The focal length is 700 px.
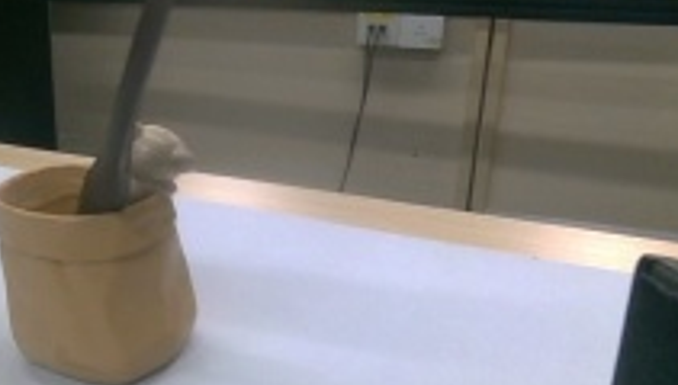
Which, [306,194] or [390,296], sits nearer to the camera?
[390,296]

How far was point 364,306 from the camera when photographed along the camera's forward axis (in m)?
0.354

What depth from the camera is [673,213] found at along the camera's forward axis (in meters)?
1.456

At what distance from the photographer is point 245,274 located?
1.243 ft

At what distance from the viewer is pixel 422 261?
1.330 feet

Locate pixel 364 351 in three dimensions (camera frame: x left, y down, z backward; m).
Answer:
(-0.011, 0.072, -0.317)

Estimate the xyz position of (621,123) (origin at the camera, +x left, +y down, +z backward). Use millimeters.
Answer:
(-521, -127, -1430)

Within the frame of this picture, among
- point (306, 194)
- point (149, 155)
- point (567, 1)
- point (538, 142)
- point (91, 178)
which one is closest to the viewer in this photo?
point (91, 178)

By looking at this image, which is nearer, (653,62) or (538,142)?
(653,62)

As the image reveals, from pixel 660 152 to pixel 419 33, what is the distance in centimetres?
49.9

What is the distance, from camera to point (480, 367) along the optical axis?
309 millimetres

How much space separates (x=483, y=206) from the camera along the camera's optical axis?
1.571m

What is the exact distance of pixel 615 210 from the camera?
4.886 ft

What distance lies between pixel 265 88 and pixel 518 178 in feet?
1.897

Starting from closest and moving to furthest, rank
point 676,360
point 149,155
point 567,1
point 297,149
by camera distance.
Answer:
point 676,360 < point 149,155 < point 567,1 < point 297,149

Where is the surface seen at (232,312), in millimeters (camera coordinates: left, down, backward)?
(53, 60, -343)

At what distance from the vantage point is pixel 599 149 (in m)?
1.459

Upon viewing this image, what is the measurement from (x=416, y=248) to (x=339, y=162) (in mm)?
1207

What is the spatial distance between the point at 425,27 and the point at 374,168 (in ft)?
1.077

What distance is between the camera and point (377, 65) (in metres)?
1.518

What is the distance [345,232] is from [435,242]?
5.3 centimetres

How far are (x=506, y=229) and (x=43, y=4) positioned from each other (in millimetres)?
1144

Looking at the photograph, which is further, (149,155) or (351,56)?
(351,56)
